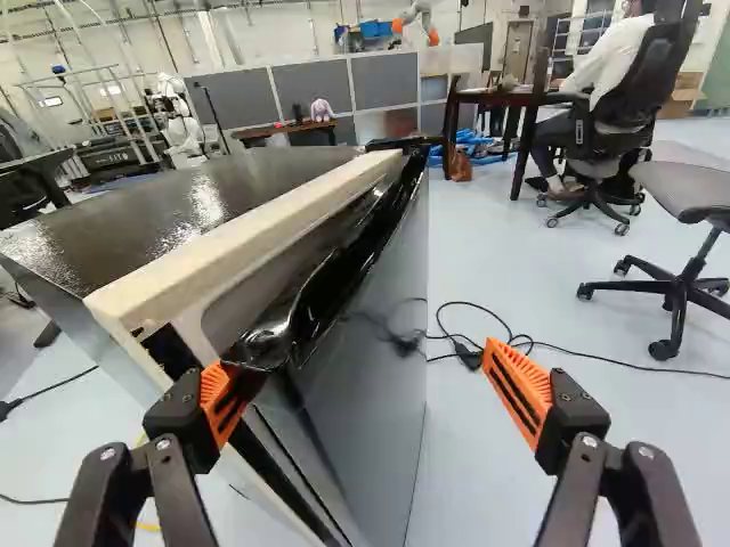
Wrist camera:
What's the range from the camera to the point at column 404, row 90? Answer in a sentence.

Its depth is about 130.0 inches.

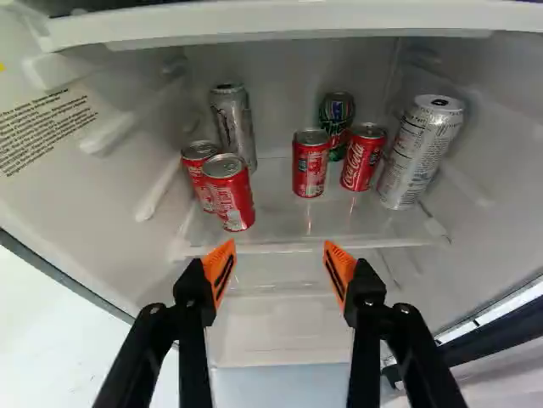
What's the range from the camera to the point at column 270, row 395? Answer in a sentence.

Its depth is about 17.7 inches.

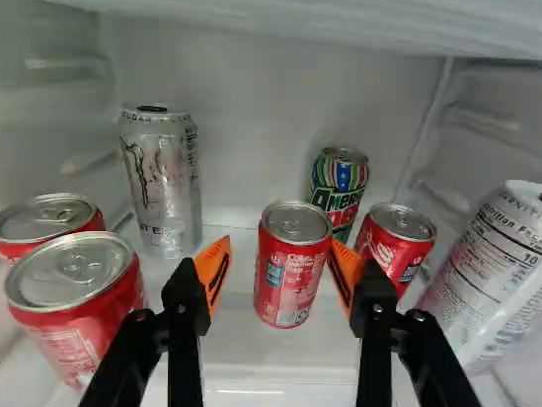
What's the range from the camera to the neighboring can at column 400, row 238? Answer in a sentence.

Its depth is about 6.9 inches.

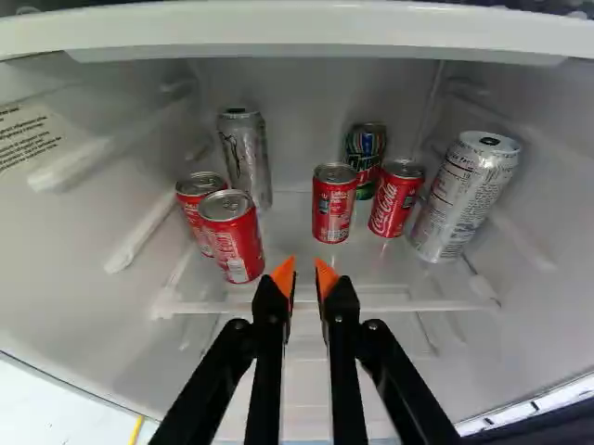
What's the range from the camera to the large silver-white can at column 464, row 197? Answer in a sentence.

Its depth is about 9.0 inches.

